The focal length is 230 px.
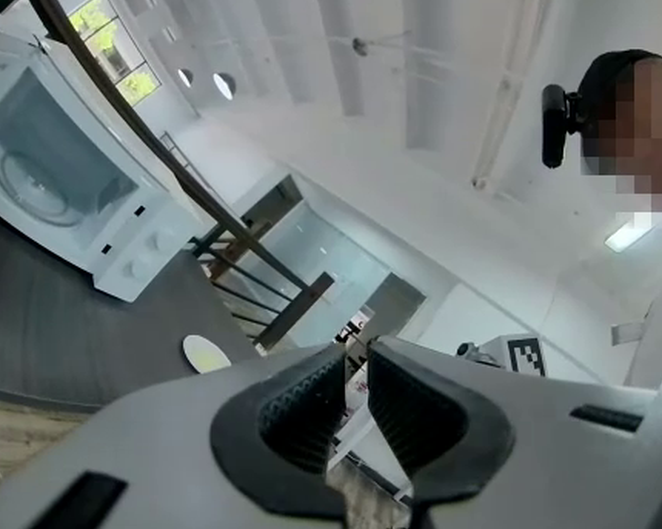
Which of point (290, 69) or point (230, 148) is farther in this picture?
point (230, 148)

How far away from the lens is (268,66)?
385.4 centimetres

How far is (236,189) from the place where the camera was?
4092 mm

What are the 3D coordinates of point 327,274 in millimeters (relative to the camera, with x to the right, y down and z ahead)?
(-50, 127, 2943)

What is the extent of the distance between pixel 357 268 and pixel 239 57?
18.221ft

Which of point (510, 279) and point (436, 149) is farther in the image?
point (436, 149)

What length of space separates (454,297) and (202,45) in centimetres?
762.8

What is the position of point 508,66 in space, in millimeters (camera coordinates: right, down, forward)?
(1590, -1754, 1284)

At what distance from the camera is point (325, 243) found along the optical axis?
5179 mm

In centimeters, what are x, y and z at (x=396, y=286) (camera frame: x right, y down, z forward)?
(131.9, 47.4, 464.8)

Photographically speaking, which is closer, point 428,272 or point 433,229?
point 433,229

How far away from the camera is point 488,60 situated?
148.5 cm

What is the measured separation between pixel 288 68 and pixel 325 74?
1.022m

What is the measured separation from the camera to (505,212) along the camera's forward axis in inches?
99.17

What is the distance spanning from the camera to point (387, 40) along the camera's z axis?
200.3 cm

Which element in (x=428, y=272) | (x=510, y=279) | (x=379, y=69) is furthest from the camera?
(x=428, y=272)

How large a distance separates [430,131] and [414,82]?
771 mm

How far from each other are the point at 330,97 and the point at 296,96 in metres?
1.059

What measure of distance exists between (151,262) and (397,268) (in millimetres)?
4341

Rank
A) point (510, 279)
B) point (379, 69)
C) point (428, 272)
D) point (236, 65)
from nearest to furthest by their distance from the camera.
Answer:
point (510, 279) → point (379, 69) → point (428, 272) → point (236, 65)

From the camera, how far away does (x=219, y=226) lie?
1327mm

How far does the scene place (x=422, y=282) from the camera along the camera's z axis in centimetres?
407.1

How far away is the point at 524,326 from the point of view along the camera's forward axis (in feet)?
6.818
